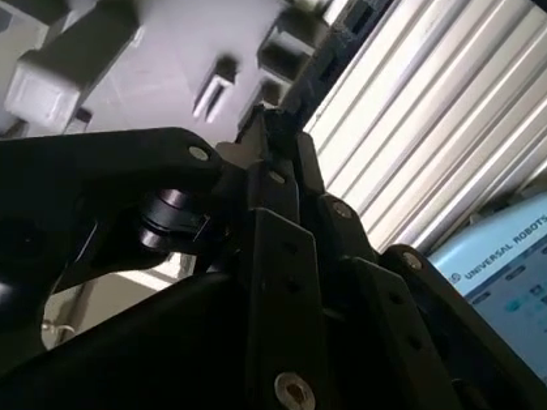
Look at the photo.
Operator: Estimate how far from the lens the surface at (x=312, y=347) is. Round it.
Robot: 0.07 m
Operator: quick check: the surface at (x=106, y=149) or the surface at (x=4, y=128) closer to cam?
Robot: the surface at (x=106, y=149)
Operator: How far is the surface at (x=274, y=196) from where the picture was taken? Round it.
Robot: 0.11 m
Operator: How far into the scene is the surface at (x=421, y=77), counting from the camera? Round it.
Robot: 0.37 m
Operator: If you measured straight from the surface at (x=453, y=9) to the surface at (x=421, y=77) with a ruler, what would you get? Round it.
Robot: 0.05 m
